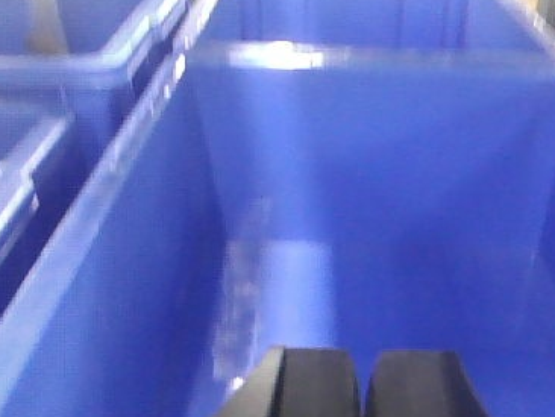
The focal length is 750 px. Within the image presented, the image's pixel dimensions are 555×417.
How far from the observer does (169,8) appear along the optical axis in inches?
26.27

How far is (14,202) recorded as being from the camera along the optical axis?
39.7 cm

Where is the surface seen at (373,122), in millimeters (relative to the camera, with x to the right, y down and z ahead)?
(80, -72, 619)

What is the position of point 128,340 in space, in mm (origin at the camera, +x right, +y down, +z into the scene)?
(-80, 71, 411)

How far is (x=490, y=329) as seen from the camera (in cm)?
55.9

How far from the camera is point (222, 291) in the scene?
1.992 ft

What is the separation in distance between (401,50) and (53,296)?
2.639ft

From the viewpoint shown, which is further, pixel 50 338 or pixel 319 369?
pixel 50 338

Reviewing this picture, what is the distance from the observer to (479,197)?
2.113 ft

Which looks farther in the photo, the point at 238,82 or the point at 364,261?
the point at 364,261

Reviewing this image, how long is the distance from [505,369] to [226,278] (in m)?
0.24

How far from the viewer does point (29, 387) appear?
0.28 meters

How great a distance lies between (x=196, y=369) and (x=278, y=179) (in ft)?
0.62

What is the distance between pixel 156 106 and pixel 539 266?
354 millimetres

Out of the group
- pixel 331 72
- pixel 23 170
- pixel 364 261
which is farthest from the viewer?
pixel 364 261

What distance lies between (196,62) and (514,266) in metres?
0.32

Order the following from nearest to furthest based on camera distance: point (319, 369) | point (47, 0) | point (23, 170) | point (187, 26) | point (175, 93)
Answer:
point (319, 369)
point (23, 170)
point (175, 93)
point (187, 26)
point (47, 0)

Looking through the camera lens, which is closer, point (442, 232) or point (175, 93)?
point (175, 93)

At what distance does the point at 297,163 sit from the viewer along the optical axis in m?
0.64

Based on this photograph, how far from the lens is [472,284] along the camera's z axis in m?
0.62

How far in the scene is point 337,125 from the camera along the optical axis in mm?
621

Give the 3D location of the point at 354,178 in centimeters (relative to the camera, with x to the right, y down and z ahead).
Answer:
(6.6, -2.6, 64.1)

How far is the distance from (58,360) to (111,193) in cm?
11.0
